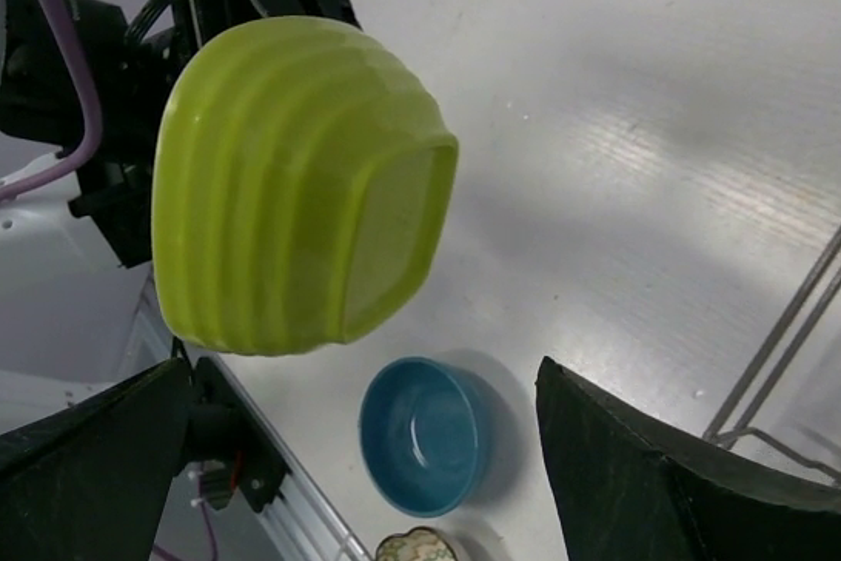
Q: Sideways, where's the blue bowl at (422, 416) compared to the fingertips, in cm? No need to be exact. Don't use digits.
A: Right four centimetres
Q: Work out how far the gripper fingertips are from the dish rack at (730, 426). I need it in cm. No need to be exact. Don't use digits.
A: Twenty-eight centimetres
